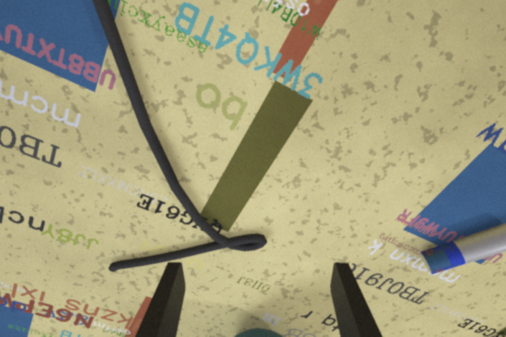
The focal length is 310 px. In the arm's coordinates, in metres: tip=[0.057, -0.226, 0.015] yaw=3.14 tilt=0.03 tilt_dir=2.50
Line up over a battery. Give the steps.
Battery: at (471, 248)
Where the gripper would land: (254, 204)
Gap right in the picture: about 0.125 m
Gap up in the picture: about -0.027 m
Picture right, in the arm's axes = (cos(yaw), sin(yaw)) = (cos(3.14), sin(3.14)) = (-1.000, 0.002)
Picture up, in the arm's axes = (-sin(yaw), cos(yaw)) = (-0.002, -1.000)
Move = gap right * picture right + gap up * picture up = 0.125 * (-1.000, 0.002) + (-0.027) * (-0.002, -1.000) = (-0.125, 0.027) m
Target = tip + move = (0.057, -0.226) + (-0.125, 0.027) = (-0.068, -0.199) m
Length of the move = sqrt((-0.125)^2 + 0.027^2) = 0.128 m
Lined up before the move (within 0.02 m)? 0.128 >= 0.02, so no
